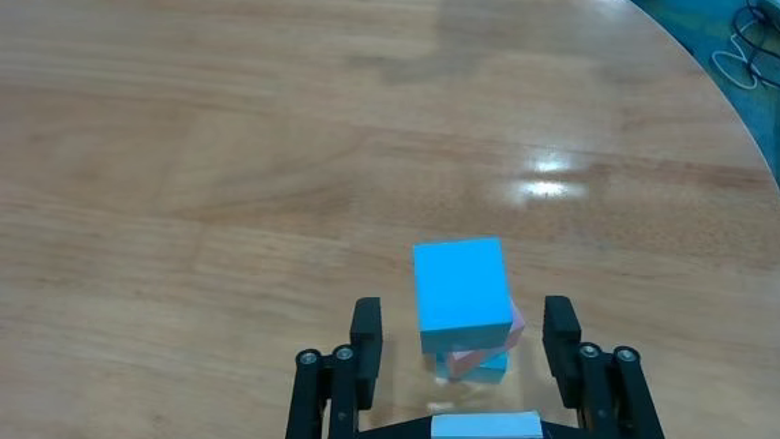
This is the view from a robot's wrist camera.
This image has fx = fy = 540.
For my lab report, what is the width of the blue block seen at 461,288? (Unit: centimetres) 2.8
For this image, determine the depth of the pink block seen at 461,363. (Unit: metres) 0.199
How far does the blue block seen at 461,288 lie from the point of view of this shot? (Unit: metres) 0.166
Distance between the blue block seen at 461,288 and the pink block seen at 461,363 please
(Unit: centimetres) 4.8
